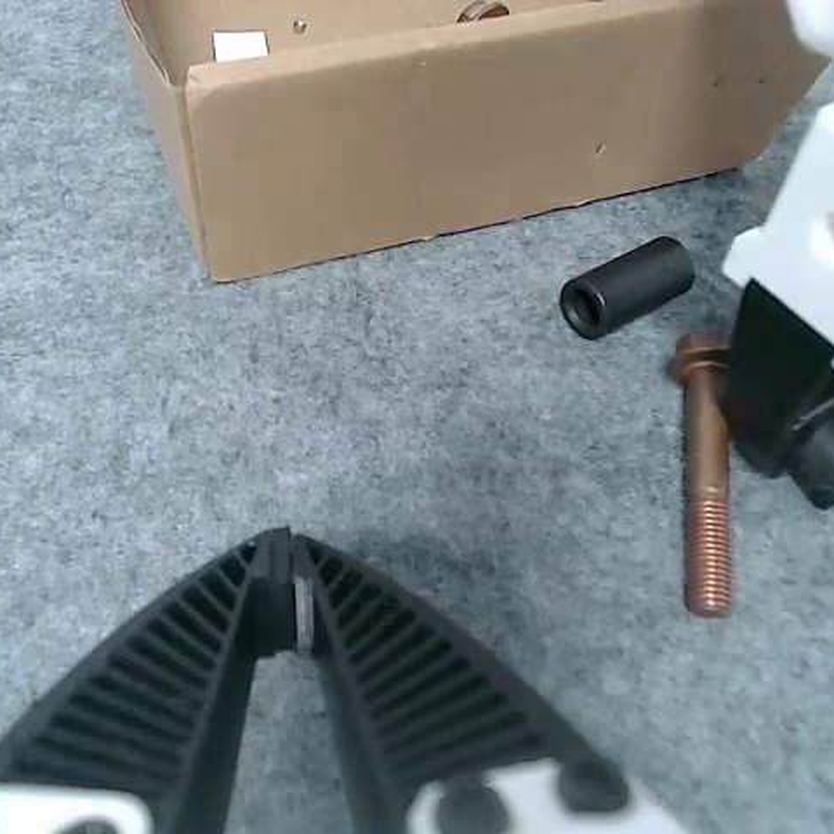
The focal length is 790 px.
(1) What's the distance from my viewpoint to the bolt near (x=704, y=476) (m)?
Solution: 0.190
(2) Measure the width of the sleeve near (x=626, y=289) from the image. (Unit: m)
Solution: 0.017
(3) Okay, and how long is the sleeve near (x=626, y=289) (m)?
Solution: 0.037
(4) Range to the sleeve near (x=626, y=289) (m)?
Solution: 0.210
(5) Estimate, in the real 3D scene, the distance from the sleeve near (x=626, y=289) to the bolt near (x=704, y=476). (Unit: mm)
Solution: 54
